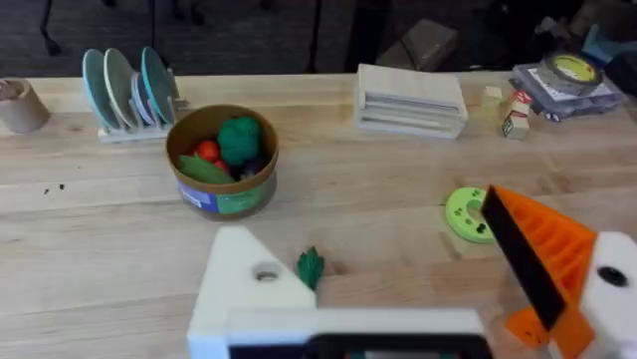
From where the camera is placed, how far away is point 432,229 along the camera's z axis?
533mm

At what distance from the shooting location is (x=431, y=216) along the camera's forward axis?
545 millimetres

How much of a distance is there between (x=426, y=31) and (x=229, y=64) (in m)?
1.250

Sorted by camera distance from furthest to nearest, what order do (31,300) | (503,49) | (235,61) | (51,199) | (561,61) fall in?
(503,49) → (235,61) → (561,61) → (51,199) → (31,300)

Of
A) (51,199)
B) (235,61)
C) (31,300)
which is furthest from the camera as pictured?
(235,61)

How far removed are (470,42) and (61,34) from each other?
8.357ft

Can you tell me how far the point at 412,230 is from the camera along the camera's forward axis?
52.8 cm

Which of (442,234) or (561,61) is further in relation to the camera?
(561,61)

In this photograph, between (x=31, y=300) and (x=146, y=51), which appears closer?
(x=31, y=300)

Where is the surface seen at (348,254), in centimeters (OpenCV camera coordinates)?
(4.5, 9.8, 49.4)

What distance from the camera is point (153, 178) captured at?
53.2 cm

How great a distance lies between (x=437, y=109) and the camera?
2.070 feet

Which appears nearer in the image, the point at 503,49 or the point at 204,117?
the point at 204,117

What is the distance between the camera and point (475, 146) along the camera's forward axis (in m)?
0.644

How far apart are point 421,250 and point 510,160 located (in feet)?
0.866

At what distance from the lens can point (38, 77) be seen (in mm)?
1863

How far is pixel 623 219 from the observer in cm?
58.3

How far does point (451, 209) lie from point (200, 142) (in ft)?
1.238

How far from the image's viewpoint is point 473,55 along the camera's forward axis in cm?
238.9

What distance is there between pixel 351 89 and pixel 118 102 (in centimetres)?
39.9

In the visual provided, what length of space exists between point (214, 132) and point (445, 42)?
2.122 metres

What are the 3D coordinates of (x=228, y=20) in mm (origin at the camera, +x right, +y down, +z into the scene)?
(-561, -1043, 2328)

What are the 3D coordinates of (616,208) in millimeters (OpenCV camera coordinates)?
(494, 42, 594)
